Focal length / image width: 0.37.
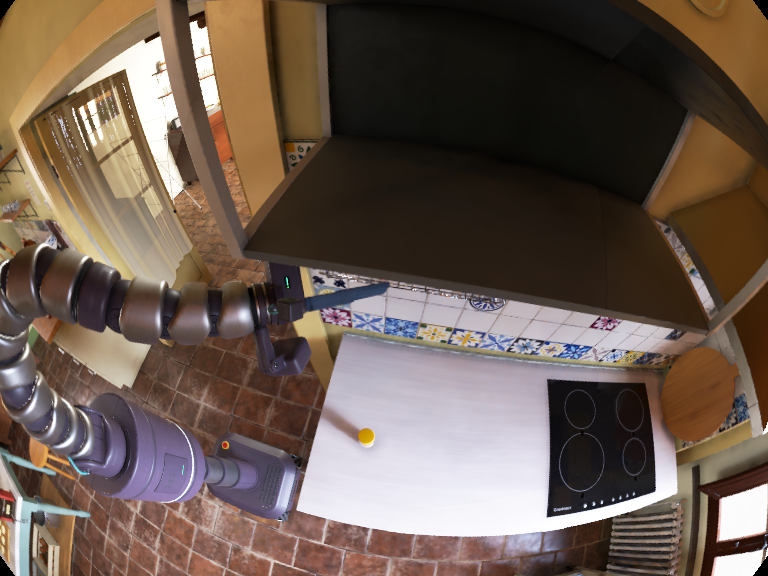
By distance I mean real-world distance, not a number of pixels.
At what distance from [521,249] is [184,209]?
12.928ft

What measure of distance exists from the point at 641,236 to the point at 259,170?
685 mm

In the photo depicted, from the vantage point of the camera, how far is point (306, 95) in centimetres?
37.6

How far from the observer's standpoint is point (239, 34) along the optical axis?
27.1 cm

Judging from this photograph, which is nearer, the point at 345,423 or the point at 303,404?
the point at 345,423

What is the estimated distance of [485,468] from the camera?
680 mm

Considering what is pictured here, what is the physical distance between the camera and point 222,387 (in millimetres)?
1652

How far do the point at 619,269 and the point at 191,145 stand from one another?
1.441 ft

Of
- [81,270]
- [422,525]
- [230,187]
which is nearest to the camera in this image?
[81,270]

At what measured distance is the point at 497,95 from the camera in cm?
31.9

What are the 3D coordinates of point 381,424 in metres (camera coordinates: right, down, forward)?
(-0.007, 0.404, 0.769)

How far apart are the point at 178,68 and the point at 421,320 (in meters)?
0.78

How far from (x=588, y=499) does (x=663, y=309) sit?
827 mm

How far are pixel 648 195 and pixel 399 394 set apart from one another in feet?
2.74

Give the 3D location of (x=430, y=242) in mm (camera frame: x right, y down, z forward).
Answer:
(43, -42, 257)

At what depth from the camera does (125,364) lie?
1476mm

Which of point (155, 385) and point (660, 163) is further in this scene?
point (155, 385)

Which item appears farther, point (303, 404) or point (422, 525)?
point (303, 404)

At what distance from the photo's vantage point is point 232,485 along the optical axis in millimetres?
947

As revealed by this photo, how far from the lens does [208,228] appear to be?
2678 millimetres

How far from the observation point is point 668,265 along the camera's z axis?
268mm

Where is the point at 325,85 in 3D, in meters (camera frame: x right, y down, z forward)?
(-0.088, -0.306, 0.344)

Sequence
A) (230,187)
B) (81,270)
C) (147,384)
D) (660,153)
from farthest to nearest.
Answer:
(230,187) → (147,384) → (660,153) → (81,270)
